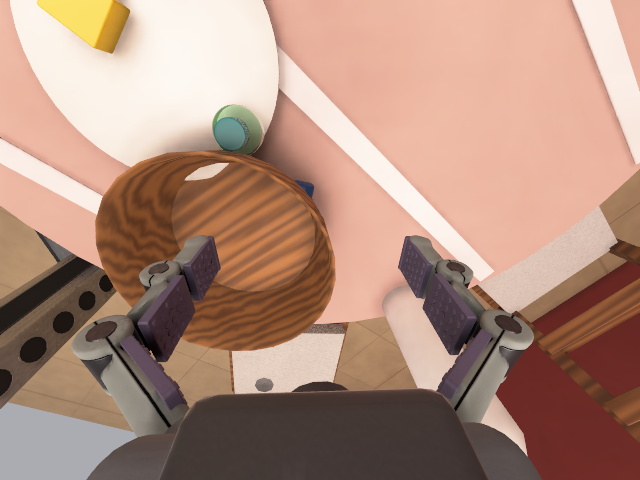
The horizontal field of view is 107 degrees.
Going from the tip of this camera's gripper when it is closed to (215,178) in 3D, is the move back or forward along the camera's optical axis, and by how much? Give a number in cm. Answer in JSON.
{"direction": "forward", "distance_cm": 20.9}

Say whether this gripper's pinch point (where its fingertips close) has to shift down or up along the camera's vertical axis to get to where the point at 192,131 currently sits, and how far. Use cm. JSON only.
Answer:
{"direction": "up", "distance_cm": 14.7}

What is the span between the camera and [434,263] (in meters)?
0.113

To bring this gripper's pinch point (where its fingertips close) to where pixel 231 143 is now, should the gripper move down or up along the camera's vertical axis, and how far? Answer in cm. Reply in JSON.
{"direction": "up", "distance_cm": 11.4}

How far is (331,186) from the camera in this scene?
389 mm

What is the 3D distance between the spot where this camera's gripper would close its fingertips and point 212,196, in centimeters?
28.1

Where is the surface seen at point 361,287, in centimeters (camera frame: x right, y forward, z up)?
(8.6, 49.5, -9.8)

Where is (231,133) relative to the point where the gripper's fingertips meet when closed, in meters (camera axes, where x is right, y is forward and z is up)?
(-0.092, 0.122, 0.123)

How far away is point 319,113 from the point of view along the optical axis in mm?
334

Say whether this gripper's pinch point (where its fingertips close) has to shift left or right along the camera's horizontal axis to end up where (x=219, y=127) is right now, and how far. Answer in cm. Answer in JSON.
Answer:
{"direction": "left", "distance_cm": 10.3}

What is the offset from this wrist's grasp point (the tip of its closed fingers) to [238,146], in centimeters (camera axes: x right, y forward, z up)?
(-8.6, 12.9, 11.2)

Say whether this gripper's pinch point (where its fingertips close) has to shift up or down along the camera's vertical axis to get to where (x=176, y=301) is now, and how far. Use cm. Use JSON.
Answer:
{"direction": "down", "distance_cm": 1.8}

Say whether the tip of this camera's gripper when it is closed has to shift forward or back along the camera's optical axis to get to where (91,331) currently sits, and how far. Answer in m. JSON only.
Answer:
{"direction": "back", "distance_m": 0.065}

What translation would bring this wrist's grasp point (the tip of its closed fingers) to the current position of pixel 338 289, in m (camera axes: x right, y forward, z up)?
(0.043, 0.352, -0.095)

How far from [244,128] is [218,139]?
3.1 centimetres

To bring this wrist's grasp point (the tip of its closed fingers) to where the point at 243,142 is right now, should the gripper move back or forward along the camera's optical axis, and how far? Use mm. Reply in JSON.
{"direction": "forward", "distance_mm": 127}

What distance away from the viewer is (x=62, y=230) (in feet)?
1.250

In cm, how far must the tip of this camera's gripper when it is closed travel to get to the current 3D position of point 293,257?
27.4

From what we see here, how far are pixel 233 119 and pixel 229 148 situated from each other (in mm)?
31

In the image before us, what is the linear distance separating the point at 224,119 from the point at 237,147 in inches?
1.17
